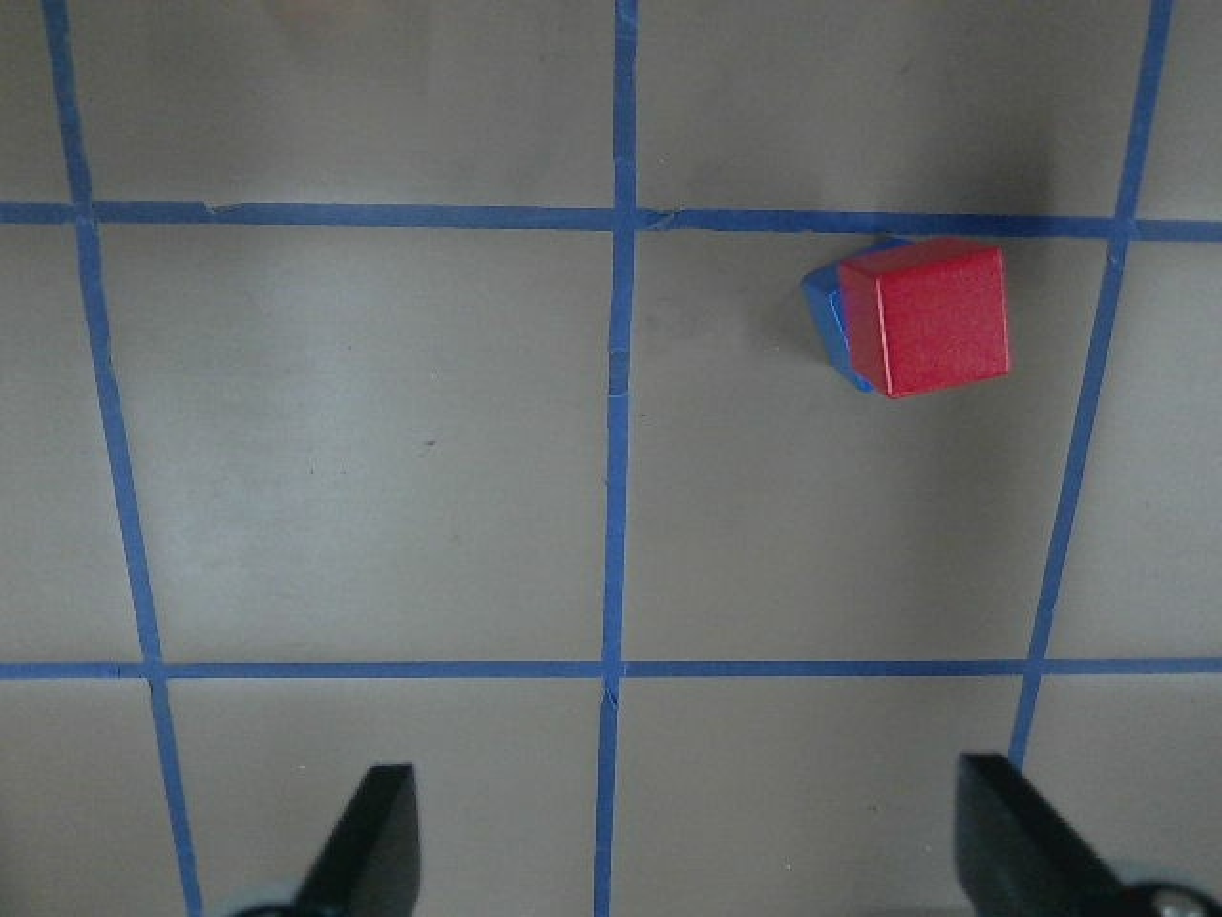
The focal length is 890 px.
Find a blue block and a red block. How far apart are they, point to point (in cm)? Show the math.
Blue block: at (821, 285), depth ≈ 39.7 cm
Red block: at (927, 300), depth ≈ 33.0 cm
Gap in the image plane ≈ 3.0 cm
Depth gap = 39.7 - 33.0 = 6.7 cm
Straight-line distance = sqrt(gap in the image plane^2 + depth gap^2) = sqrt(3.0^2 + 6.7^2) = 7.3 cm
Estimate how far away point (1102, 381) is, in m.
0.445
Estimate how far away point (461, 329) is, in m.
0.424
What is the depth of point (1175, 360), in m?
0.443
